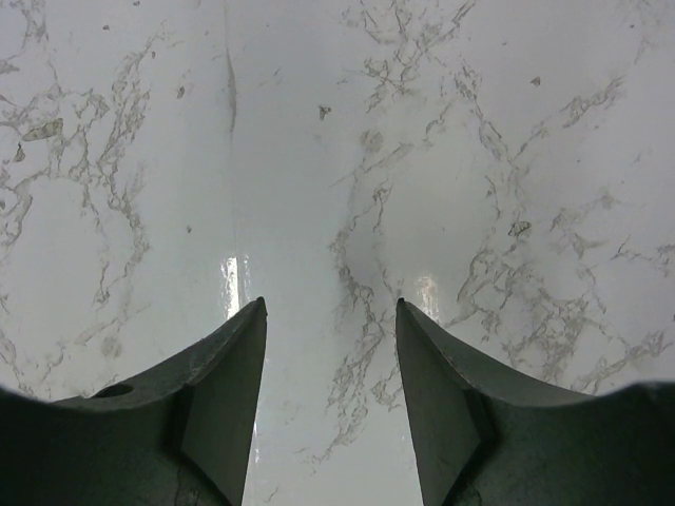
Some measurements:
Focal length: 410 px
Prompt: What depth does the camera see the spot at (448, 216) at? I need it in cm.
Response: The spot at (448, 216) sits about 23.1 cm away.

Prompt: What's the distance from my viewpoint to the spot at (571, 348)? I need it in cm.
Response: Approximately 22.8 cm.

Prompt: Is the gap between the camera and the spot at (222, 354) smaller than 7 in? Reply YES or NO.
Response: YES.

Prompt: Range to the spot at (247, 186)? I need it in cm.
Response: Its depth is about 23.7 cm.

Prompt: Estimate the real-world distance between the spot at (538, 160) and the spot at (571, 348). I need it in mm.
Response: Close to 106 mm.

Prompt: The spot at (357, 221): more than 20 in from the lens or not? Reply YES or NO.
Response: NO.

